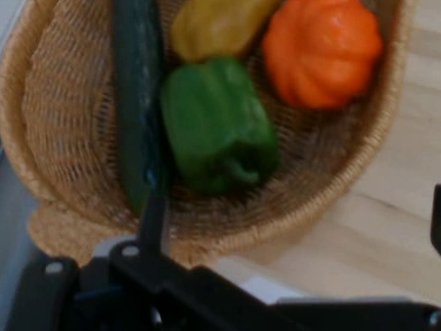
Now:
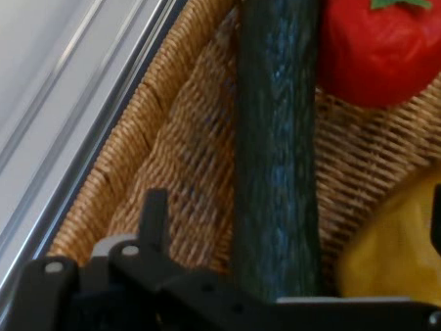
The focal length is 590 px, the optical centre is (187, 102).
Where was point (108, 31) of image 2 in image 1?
out of view
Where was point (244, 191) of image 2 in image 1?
[114, 2]
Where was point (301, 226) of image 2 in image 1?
[145, 14]
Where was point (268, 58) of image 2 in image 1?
out of view
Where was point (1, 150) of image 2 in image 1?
out of view
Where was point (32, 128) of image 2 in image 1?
out of view
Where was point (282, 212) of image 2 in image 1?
[133, 7]
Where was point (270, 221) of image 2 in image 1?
[127, 13]
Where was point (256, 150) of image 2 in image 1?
out of view
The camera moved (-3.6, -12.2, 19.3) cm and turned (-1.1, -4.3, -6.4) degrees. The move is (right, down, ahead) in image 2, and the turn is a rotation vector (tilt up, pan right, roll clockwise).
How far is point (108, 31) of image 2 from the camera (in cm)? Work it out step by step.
Match in image 1: out of view, so can't triangulate
Depth ≈ 42.3 cm
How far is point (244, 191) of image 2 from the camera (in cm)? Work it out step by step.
Match in image 1: (114, 2)
Lens distortion: small
With the camera's turn undone = (114, 2) rotated by (1.1, 4.3, 6.4) degrees = (171, -14)
Disparity in y = -14 − 191 = -205 px
Pixels from centre = -14 − 102 = -116 px
Depth = (focal length × move down − pixels from centre × move ahead) ÷ disparity = (590 × (-12.2) − (-116) × 19.3) ÷ (-205) = (-7198 − (-2238.8)) ÷ (-205) = -4959.2 ÷ (-205) = 24.2 cm
